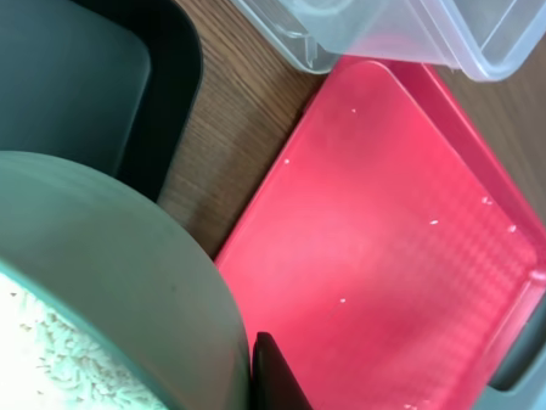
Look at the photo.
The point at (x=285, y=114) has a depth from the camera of 23.2 centimetres.
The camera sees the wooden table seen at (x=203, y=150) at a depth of 21.1 centimetres.
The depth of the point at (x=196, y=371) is 6.2 centimetres.
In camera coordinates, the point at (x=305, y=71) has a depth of 21.9 centimetres.
